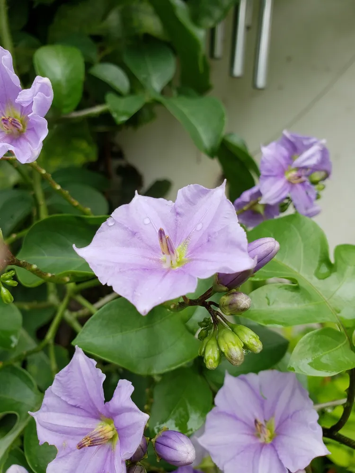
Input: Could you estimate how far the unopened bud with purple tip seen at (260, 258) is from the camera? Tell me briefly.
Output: It's 20.8 centimeters away.
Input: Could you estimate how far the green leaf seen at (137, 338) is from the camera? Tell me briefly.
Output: It's 23.6 centimeters away.
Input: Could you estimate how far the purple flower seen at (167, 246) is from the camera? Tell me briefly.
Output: It's 20.8 centimeters away.
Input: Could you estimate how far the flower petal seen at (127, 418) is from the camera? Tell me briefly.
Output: It's 20.6 centimeters away.
